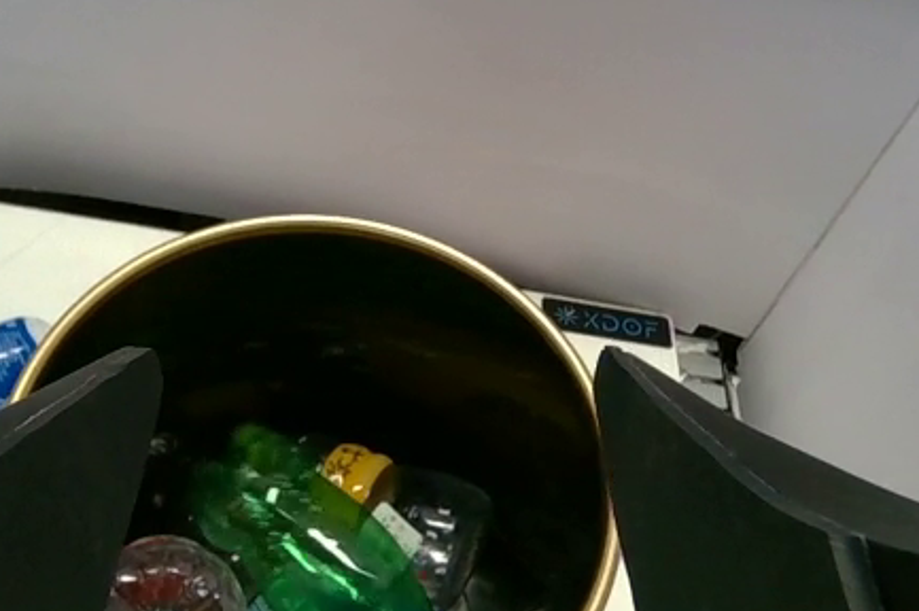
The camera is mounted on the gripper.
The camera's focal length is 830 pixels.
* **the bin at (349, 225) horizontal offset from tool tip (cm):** left: 2.2
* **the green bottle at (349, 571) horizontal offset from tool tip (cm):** left: 2.4
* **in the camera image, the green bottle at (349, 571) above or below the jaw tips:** below
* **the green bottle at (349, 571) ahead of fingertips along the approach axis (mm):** 61
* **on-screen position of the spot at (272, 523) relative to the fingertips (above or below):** below
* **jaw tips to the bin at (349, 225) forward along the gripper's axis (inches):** 6.8
